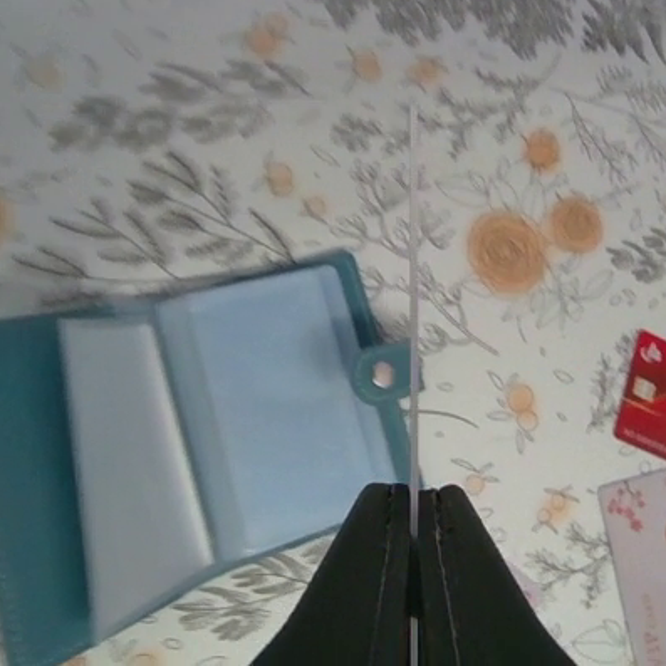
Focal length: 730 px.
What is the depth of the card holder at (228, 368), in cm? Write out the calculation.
Actual size ≈ 10.0 cm
Edge pixels: (162, 299), (221, 571)
Apparent size = √((221 - 162)² + (571 - 299)²) = 278 px
Depth = focal length × actual size / apparent size = 730 × 10.0 / 278 = 26.3 cm
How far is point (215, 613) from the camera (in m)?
0.260
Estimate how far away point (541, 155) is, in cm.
34.9
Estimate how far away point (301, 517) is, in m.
0.266
